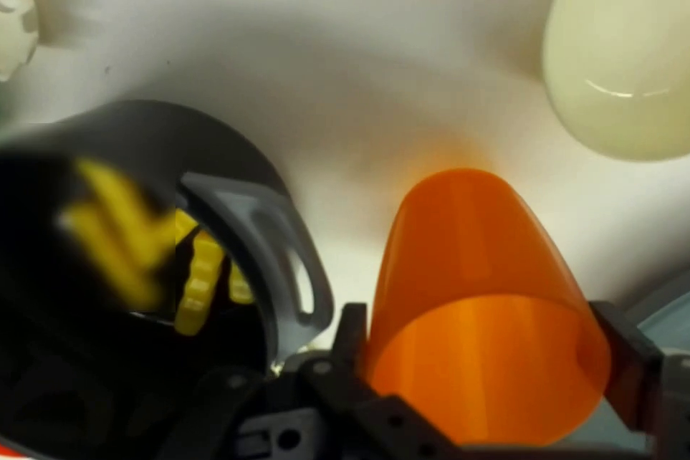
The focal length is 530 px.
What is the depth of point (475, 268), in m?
0.143
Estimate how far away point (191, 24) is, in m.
0.193
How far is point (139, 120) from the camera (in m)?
0.170
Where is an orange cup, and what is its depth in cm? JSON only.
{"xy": [486, 346], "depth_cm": 18.4}
